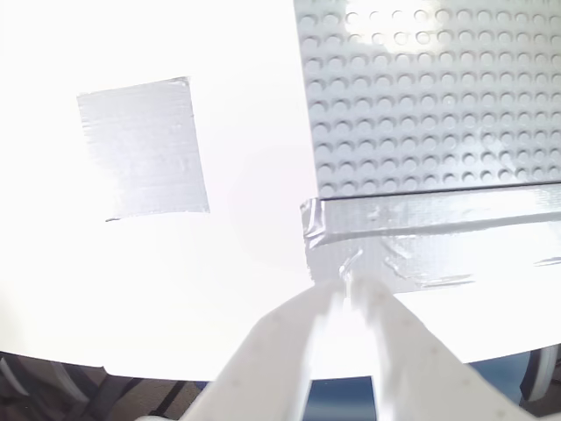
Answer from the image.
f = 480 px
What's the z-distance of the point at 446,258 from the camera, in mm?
202 mm
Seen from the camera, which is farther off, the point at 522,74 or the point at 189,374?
The point at 189,374
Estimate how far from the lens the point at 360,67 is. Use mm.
171 mm
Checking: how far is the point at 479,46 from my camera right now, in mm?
162 mm
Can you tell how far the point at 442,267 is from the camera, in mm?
204 mm
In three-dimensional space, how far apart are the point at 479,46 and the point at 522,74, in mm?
22 mm
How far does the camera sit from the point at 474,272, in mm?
204 mm
